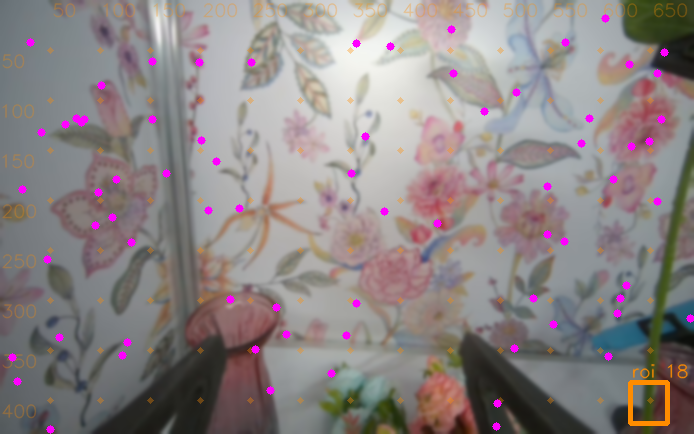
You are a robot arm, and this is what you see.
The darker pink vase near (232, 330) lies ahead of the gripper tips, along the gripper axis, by 15.0 centimetres.
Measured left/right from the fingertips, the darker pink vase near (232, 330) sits 14.1 centimetres left.
